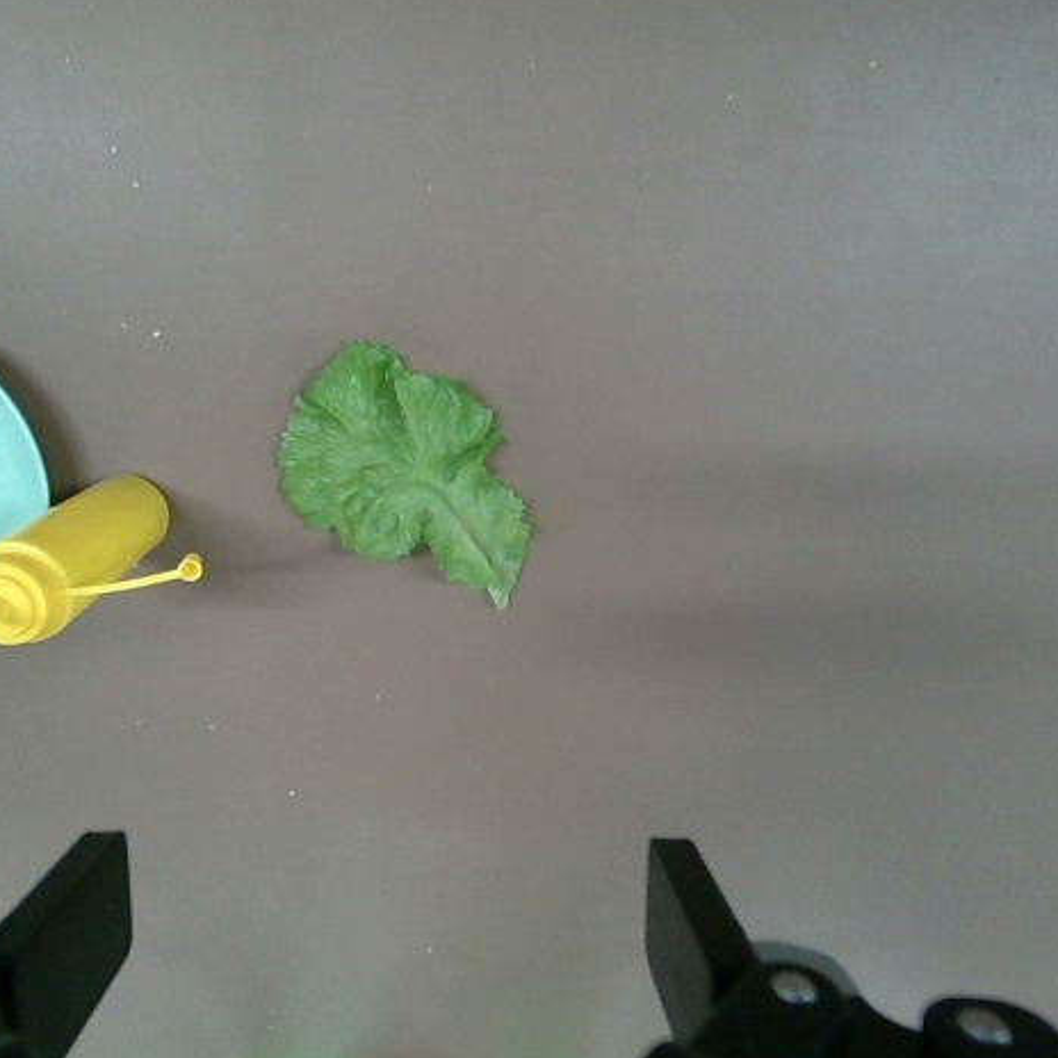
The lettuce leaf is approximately 5.6 inches in width.
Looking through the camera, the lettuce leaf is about 19.5 inches away.
